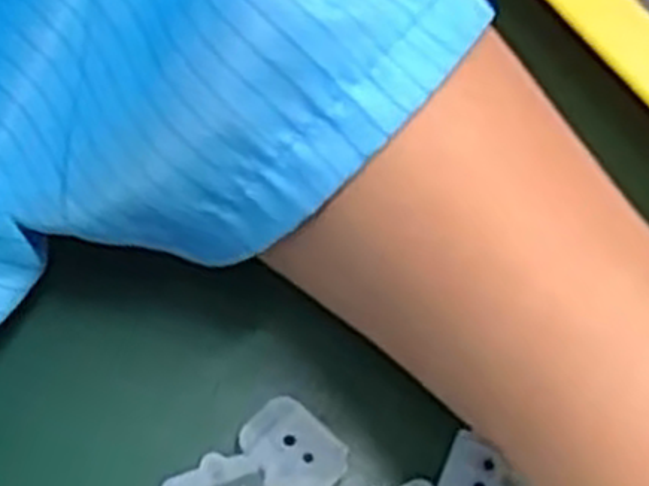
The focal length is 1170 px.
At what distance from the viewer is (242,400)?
252mm

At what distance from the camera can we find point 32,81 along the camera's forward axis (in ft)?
0.767

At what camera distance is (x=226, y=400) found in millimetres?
252

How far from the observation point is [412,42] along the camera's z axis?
213 millimetres

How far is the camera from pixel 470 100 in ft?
0.707

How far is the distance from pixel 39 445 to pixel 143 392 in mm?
25

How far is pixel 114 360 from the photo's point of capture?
25.6cm

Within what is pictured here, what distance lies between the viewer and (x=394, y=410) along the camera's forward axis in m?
0.252

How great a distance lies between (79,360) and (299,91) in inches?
3.41

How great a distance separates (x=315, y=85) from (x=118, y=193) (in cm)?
4.5

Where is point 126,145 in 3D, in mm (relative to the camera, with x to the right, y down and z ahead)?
(-38, -19, 220)

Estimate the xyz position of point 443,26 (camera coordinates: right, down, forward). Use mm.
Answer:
(22, -40, 218)

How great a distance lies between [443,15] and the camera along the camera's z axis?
220 millimetres

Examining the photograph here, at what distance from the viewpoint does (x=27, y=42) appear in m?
0.232

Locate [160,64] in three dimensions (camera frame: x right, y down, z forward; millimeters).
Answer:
(-31, -33, 214)

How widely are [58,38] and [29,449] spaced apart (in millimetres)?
86
